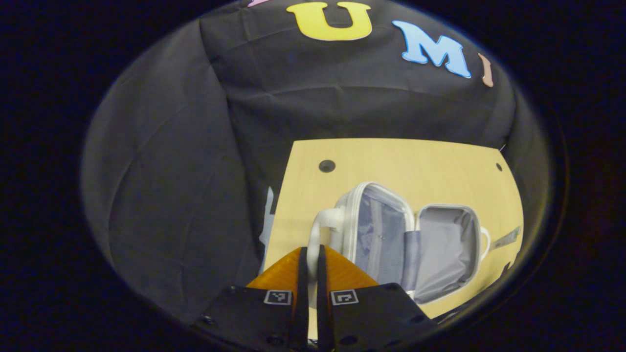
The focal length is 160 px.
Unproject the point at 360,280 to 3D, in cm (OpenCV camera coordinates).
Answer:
(3.0, 7.2, 7.5)

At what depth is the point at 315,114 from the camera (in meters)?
0.772

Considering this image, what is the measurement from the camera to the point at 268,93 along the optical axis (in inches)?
27.36

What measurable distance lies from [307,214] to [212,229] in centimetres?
58.6

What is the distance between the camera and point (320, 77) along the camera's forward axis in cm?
59.9

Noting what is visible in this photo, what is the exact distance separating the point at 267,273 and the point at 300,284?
2.6cm

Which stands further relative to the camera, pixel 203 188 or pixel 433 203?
pixel 203 188

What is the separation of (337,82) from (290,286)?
80.6cm

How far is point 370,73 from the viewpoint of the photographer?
0.524 metres

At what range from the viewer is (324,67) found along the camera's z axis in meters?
0.546

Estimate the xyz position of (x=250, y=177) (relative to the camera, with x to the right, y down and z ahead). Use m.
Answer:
(-0.457, -0.014, 1.076)

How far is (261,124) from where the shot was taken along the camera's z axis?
0.876m

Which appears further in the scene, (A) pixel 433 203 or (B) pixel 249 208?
(B) pixel 249 208

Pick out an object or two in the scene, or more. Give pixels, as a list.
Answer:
- suitcase handle (314, 234)

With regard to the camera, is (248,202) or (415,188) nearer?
(415,188)

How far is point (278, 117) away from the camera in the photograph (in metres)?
0.818

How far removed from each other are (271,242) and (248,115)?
81.9 centimetres

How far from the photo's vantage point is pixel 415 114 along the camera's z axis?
0.622 meters
